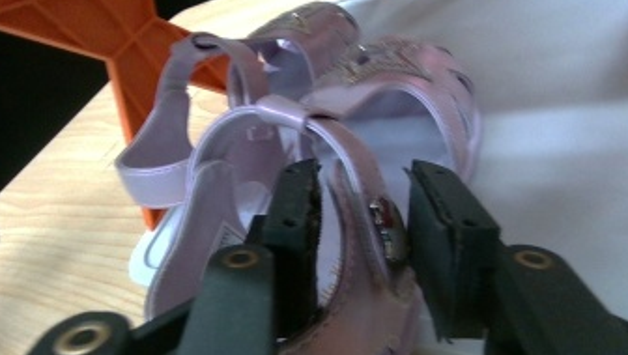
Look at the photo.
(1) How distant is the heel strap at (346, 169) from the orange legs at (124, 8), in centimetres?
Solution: 18.1 centimetres.
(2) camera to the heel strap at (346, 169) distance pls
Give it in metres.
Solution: 0.089 metres.
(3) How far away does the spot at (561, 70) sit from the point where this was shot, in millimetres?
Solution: 167 millimetres.
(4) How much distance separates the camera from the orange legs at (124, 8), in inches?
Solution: 8.3 inches.
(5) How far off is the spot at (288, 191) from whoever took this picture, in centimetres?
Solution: 8.7 centimetres.
